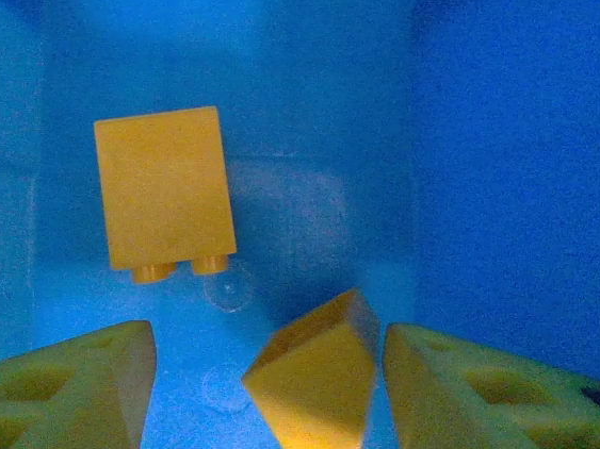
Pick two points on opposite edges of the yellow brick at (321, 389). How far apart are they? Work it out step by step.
Physical span: about 3.0 cm
Edges: (266, 422), (378, 355)
Apparent span = sqrt((378 - 266)^2 + (422 - 355)^2) = 131 px
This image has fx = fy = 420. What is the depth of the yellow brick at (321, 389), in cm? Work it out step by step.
Depth = focal length * physical span / apparent span = 420 * 3.0 / 131 = 9.6 cm
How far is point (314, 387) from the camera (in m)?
0.093
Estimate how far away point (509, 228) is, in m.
0.101
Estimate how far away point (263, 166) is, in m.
0.138
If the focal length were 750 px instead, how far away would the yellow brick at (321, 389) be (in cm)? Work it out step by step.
Depth = focal length * physical span / apparent span = 750 * 3.0 / 131 = 17.2 cm
